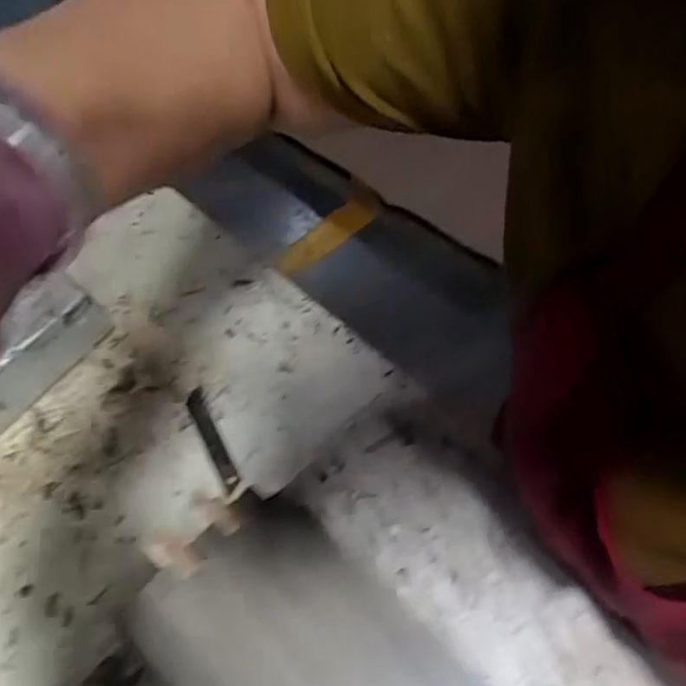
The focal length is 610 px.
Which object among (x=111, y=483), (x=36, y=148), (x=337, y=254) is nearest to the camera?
(x=36, y=148)

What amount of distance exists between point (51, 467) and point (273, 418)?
0.619ft

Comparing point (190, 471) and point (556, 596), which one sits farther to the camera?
point (190, 471)

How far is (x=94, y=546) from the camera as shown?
480mm

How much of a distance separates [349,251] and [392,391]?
127.8 centimetres

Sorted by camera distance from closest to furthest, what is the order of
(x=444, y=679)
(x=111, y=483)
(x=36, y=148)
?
(x=36, y=148) < (x=444, y=679) < (x=111, y=483)

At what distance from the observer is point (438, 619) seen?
41.6cm

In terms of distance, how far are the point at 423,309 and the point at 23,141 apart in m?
1.701

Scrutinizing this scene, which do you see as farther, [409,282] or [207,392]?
[409,282]

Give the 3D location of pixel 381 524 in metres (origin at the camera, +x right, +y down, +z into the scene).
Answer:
(0.029, 0.137, 0.455)

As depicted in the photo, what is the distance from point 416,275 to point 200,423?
133.9cm

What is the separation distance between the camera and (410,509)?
460 mm

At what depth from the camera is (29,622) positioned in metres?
0.454

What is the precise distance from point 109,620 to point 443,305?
4.872 ft

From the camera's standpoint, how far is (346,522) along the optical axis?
0.461 metres

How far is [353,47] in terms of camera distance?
11.93 inches

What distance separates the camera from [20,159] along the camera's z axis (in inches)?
6.06

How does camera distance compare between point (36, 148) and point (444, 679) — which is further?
point (444, 679)

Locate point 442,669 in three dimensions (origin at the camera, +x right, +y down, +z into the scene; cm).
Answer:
(6.6, 21.6, 39.8)

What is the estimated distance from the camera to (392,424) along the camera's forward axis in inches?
19.56

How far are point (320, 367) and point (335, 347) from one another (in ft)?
0.080

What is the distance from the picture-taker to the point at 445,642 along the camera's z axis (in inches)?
16.06

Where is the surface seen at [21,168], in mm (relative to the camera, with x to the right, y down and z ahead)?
(-80, -43, 155)
